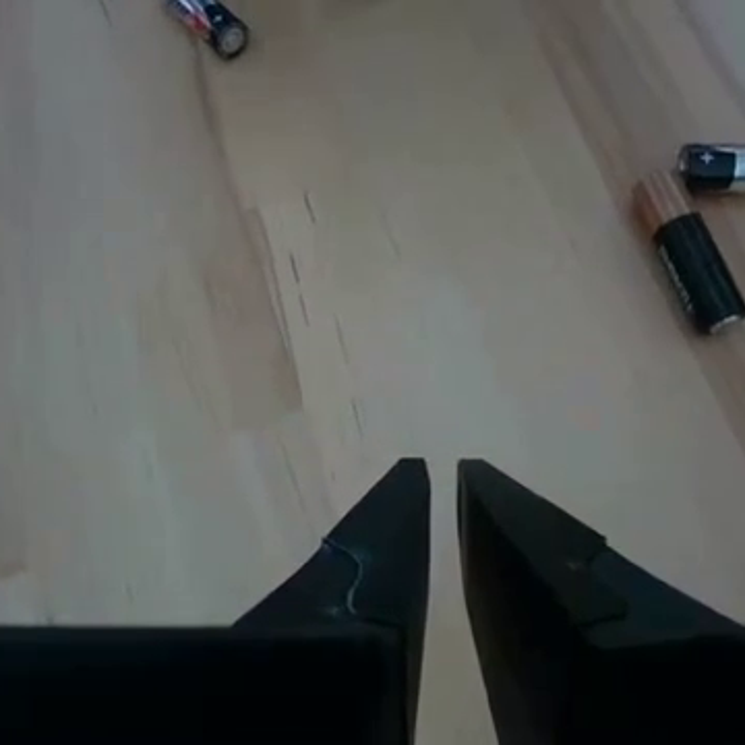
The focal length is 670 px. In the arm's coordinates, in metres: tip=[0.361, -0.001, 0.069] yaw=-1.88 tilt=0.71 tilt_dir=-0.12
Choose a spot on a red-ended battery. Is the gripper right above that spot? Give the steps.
Red-ended battery: at (214, 34)
Spot straight below the gripper: (459, 537)
Offset right in the image ≈ -0.078 m
Offset up in the image ≈ 0.173 m
Image right, in the arm's axes = (cos(yaw), sin(yaw)) = (cos(-1.88), sin(-1.88)) = (-0.304, -0.953)
Image up, in the arm's axes = (-sin(yaw), cos(yaw)) = (0.953, -0.304)
Move = offset right * image right + offset up * image up = -0.078 * (-0.304, -0.953) + 0.173 * (0.953, -0.304) = (0.189, 0.022) m
Goal = tip + move = (0.361, -0.001) + (0.189, 0.022) = (0.550, 0.021) m
Distance to move = sqrt(0.189^2 + 0.022^2) = 0.190 m
Lined up (within 0.02 m)? 0.190 >= 0.02, so no
